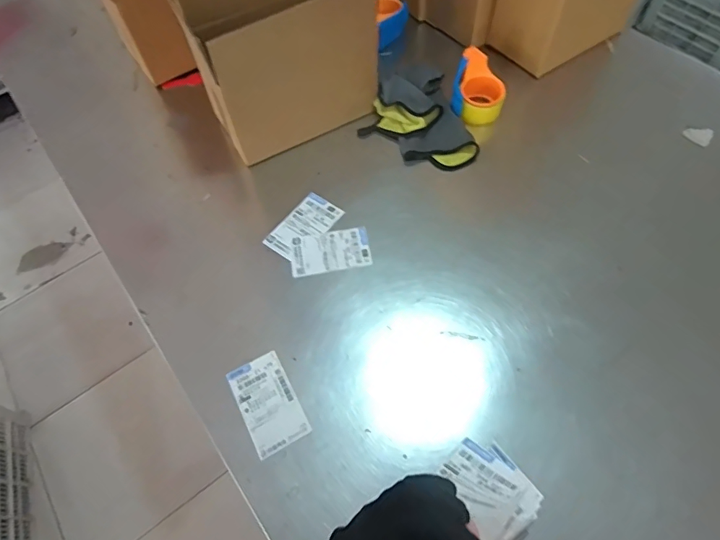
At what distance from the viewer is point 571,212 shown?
2.634 ft

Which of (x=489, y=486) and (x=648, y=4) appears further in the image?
(x=648, y=4)

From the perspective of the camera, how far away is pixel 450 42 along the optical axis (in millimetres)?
1000

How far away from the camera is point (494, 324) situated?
0.710m

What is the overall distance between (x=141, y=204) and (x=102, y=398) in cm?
87.5

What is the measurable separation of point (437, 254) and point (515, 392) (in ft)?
0.804

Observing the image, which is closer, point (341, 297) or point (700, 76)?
point (341, 297)

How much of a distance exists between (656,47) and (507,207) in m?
0.494

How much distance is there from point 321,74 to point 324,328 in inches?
16.80

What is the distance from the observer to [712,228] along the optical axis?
75.0 centimetres

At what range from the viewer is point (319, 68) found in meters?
0.778

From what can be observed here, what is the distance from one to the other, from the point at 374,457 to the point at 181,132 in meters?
0.712

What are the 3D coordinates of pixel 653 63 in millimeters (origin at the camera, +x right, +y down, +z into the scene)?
(577, -405, 930)

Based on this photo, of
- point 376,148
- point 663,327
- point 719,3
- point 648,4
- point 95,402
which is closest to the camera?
point 663,327

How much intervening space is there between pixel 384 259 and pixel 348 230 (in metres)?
0.081

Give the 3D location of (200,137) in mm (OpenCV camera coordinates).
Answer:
(-314, -261, 913)

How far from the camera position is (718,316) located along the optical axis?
2.201 feet

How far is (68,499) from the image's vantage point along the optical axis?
1.281 metres

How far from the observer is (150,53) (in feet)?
3.076

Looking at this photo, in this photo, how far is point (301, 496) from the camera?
0.602 meters

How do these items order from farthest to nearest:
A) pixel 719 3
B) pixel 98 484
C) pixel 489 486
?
pixel 719 3 > pixel 98 484 > pixel 489 486

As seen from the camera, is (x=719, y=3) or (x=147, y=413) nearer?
(x=147, y=413)

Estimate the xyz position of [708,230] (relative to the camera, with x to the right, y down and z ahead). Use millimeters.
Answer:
(542, -63, 747)
